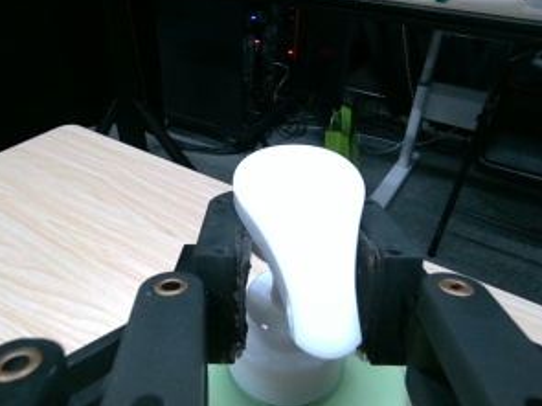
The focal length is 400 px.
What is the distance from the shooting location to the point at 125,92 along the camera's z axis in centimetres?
151.0

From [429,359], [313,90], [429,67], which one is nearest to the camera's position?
[429,359]

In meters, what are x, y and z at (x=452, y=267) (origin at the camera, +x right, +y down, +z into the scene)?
(0.578, 0.205, 1.289)

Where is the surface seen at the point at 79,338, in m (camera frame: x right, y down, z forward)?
(-0.166, 0.118, 0.340)

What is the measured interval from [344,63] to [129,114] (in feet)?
3.349

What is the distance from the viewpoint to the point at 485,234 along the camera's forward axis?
1.418 m

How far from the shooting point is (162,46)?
161.5cm

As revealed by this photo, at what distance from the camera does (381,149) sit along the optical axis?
1.869m

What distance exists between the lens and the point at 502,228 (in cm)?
144.4

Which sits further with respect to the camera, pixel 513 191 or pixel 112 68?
pixel 513 191

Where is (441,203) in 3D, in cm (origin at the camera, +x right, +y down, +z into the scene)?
(65.6, 0.0, 155.8)

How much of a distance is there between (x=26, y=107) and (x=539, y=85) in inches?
60.72

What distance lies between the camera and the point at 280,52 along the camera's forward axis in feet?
6.350

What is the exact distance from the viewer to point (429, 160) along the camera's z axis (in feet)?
5.932

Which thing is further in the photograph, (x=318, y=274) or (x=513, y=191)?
(x=513, y=191)

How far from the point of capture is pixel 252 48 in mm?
1758

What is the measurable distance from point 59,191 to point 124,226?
0.404ft

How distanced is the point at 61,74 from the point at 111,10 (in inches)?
12.76

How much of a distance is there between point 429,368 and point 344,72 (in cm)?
199.9

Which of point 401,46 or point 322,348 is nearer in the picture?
point 322,348

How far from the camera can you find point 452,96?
57.94 inches

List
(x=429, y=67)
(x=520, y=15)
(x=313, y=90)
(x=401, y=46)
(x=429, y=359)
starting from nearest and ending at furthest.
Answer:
(x=429, y=359)
(x=520, y=15)
(x=429, y=67)
(x=401, y=46)
(x=313, y=90)

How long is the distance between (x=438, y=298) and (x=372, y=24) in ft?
6.638
